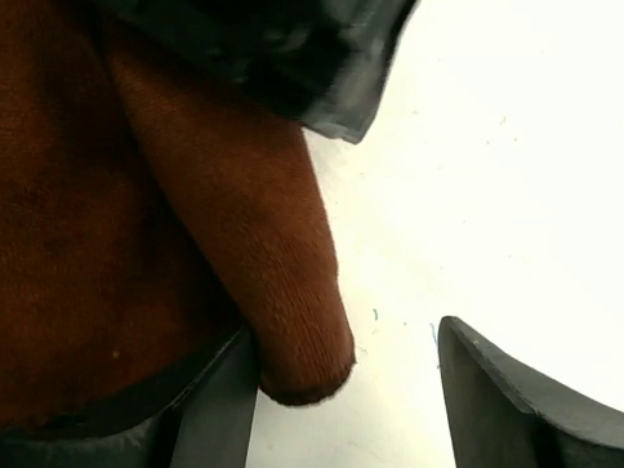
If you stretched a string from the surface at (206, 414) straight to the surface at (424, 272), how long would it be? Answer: roughly 16.6 cm
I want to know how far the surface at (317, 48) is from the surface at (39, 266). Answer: 10.1 cm
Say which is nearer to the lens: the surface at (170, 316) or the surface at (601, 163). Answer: It's the surface at (170, 316).
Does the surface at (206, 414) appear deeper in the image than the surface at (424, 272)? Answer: Nope
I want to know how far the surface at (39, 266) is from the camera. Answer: About 14.0 cm.
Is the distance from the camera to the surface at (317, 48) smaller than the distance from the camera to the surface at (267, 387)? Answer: Yep
